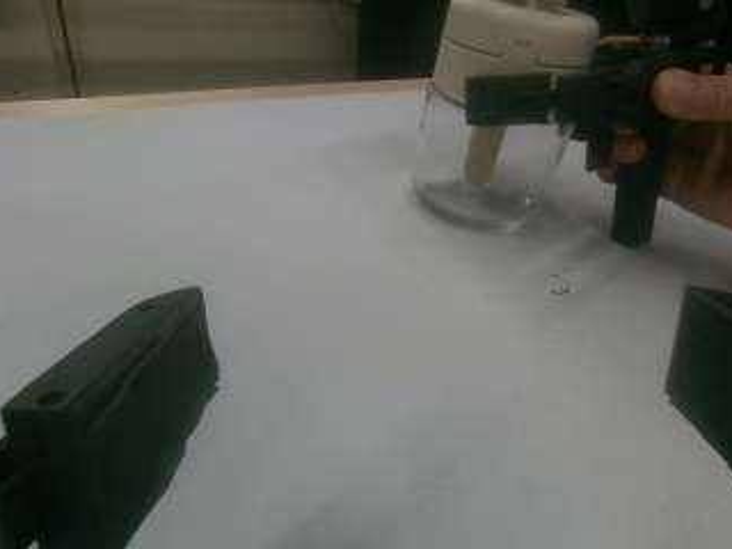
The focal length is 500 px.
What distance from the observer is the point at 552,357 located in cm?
20.7

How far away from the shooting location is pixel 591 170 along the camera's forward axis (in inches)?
10.18

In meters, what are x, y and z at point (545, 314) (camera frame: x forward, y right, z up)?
(0.232, 0.085, -0.019)

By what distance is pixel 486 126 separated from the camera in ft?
0.831

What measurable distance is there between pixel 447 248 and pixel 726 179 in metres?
0.152

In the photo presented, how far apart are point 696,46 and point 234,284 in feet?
0.808

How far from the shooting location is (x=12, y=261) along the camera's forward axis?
0.695 ft

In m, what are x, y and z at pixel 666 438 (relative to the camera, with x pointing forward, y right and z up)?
(0.179, 0.112, -0.061)

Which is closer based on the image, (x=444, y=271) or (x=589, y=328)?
(x=589, y=328)

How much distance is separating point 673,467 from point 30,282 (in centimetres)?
25.3

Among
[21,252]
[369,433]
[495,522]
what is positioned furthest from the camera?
[21,252]

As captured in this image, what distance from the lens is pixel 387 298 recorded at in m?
0.225

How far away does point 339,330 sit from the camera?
0.204m

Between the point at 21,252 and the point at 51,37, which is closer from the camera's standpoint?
the point at 21,252

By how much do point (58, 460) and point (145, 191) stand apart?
245 millimetres

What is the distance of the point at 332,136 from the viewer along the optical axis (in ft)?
1.261

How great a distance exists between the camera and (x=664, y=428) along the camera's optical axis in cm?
18.2

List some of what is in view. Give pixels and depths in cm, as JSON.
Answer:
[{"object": "jar", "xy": [492, 138], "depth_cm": 25.6}]
